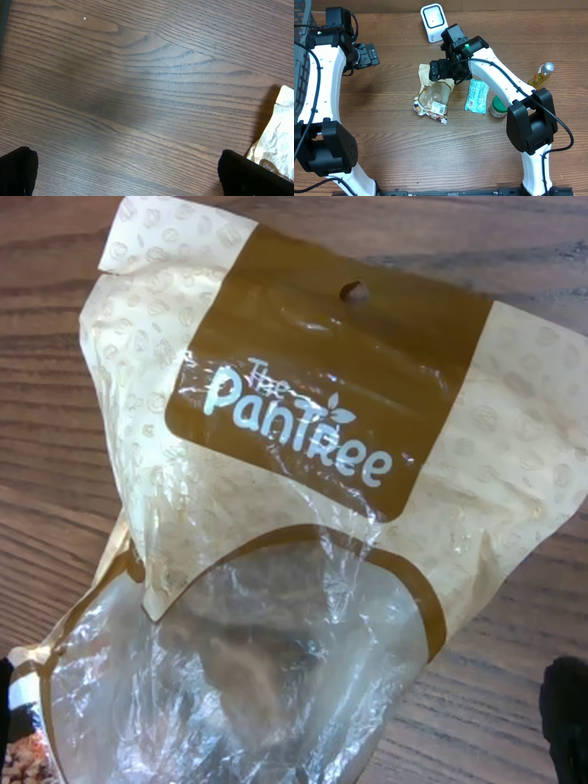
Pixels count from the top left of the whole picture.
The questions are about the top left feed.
the bag located at column 285, row 131 depth along approach from the gripper tips: 5.0 inches.
hand lateral shift for the bag located at column 285, row 131: 8.2 inches to the right.
